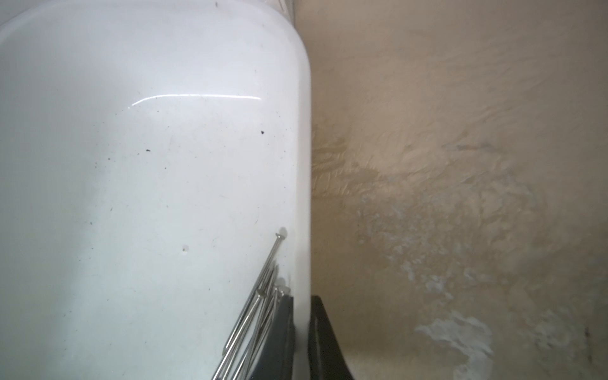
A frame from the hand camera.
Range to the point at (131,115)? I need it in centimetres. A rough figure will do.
16 centimetres.
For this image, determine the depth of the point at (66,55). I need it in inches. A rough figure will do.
5 inches.
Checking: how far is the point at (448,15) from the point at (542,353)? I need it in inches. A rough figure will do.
7 inches.
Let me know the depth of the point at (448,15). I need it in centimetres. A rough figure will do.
14 centimetres.
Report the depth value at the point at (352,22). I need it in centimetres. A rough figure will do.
16 centimetres.
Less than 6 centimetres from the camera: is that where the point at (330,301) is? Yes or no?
No.
